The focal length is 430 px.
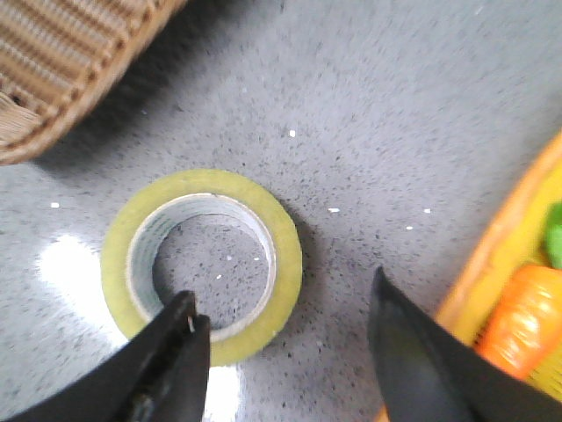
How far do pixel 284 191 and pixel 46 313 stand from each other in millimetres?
170

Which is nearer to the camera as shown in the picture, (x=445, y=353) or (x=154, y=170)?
(x=445, y=353)

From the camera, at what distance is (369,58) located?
32.3 centimetres

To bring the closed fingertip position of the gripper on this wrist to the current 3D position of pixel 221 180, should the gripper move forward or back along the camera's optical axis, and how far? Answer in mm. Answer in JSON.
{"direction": "forward", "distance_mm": 131}

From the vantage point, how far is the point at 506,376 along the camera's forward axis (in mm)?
72

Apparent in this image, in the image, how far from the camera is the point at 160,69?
0.310m

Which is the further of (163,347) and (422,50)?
(422,50)

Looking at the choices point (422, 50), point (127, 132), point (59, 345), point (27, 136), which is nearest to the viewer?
point (27, 136)

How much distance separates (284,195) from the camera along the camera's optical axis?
298 millimetres

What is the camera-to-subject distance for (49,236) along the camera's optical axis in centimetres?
28.2

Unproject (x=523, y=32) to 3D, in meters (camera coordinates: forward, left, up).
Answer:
(0.335, -0.189, 0.129)

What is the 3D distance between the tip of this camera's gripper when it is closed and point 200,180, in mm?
145

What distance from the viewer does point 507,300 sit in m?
0.261

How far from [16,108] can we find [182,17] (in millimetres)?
135

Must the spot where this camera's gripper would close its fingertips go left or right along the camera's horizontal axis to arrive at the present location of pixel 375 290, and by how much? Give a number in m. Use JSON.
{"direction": "right", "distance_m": 0.022}

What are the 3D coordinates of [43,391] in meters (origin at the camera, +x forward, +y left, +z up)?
(0.263, 0.142, -0.115)

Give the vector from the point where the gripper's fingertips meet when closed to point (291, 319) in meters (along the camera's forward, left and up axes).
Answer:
(0.164, -0.006, -0.045)

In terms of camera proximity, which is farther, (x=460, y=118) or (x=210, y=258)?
(x=460, y=118)

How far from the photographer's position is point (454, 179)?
307 millimetres

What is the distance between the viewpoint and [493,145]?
0.315 metres

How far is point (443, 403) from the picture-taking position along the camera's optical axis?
68 millimetres

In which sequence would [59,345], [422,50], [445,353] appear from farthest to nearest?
[422,50] > [59,345] > [445,353]

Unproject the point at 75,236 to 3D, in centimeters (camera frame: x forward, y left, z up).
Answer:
(28.3, 13.2, -2.4)

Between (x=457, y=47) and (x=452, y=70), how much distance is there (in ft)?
0.063

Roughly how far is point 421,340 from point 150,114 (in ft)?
0.865

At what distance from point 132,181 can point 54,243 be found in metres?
0.062

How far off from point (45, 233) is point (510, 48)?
35.8cm
